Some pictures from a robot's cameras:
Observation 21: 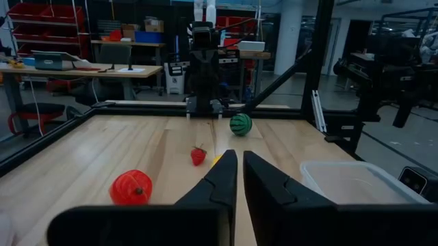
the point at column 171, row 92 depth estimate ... 3.54 metres
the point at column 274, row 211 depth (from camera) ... 0.06 metres
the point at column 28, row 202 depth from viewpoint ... 0.34 metres
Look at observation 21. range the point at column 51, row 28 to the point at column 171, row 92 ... 2.07 metres
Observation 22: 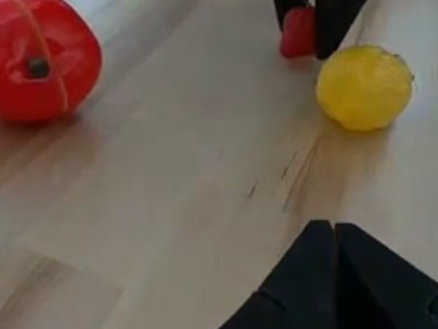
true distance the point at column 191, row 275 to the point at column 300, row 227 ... 0.06 metres
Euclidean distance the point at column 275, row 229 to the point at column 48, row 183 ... 0.10 metres
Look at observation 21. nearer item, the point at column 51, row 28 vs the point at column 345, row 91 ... the point at column 51, row 28
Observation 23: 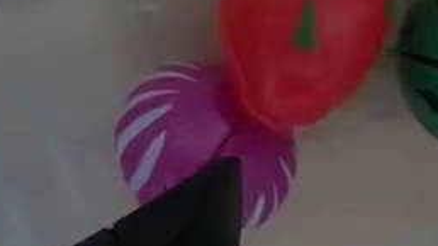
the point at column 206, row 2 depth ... 0.19 metres
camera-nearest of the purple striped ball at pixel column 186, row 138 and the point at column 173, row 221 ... the point at column 173, row 221
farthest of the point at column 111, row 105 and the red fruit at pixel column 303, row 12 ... the point at column 111, row 105
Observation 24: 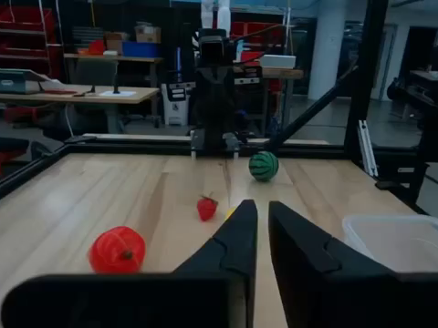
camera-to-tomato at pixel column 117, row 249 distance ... 0.32 metres
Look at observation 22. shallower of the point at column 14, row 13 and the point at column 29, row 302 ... the point at column 29, row 302
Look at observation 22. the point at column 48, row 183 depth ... 0.24 metres
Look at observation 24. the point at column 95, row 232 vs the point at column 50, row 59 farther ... the point at column 50, row 59
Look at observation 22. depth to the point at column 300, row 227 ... 0.24 metres
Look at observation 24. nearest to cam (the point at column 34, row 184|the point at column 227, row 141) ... the point at column 34, row 184
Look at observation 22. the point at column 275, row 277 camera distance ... 0.08 metres
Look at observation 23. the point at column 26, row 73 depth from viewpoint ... 0.20 metres
